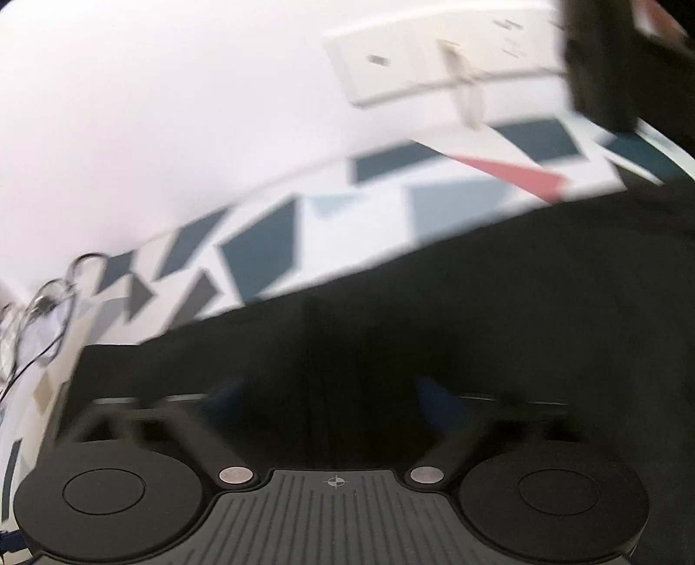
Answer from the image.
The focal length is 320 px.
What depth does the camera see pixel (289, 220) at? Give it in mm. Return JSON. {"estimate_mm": 325}
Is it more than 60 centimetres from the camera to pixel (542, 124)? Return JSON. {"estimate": false}
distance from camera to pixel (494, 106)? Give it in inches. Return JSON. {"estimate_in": 11.6}
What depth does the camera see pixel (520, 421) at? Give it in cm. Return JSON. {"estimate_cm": 7.1}
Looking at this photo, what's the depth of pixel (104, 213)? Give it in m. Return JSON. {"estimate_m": 0.410}
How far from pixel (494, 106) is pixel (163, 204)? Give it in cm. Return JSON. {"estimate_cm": 45.4}
